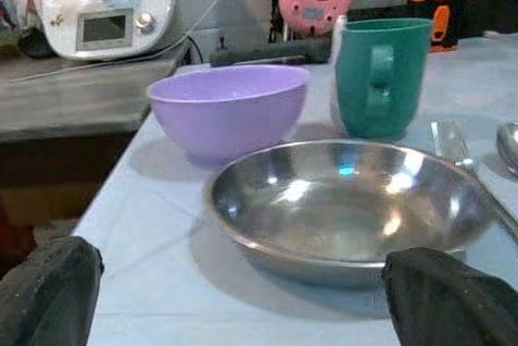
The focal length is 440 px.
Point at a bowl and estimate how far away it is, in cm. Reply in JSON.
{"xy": [224, 113], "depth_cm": 31.9}
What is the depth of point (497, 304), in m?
0.070
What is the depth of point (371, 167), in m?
0.296
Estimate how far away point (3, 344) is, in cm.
6.0
